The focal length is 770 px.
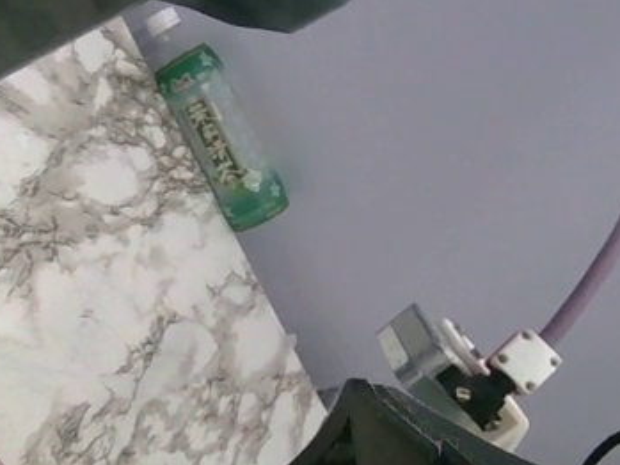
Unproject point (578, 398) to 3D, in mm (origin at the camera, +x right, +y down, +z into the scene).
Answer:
(259, 165, 802)

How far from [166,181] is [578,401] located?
1.509ft

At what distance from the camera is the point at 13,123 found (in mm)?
540

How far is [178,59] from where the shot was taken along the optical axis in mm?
718

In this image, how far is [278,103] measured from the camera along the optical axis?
2.521ft

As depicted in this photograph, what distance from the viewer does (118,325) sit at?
568 mm

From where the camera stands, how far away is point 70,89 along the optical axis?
61.4 cm

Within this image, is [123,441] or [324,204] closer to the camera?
[123,441]

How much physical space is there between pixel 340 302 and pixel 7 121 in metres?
0.415

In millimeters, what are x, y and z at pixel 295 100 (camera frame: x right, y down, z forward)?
(-17, -126, 761)

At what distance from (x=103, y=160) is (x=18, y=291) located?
167mm

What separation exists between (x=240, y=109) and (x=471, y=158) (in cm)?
21.7

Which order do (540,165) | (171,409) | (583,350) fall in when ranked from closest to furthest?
(171,409)
(540,165)
(583,350)

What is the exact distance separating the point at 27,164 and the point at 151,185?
14.6 centimetres

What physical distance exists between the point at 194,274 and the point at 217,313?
4.3 cm

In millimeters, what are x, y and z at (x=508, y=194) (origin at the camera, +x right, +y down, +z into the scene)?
(175, -33, 746)

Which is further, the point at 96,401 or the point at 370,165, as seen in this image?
the point at 370,165

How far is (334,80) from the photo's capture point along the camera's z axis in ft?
2.446

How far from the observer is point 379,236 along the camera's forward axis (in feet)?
2.600

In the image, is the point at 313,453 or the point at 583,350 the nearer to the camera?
the point at 313,453

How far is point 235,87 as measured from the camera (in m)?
0.772

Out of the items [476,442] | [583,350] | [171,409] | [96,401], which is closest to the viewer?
[476,442]

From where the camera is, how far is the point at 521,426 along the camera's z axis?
1.003 ft
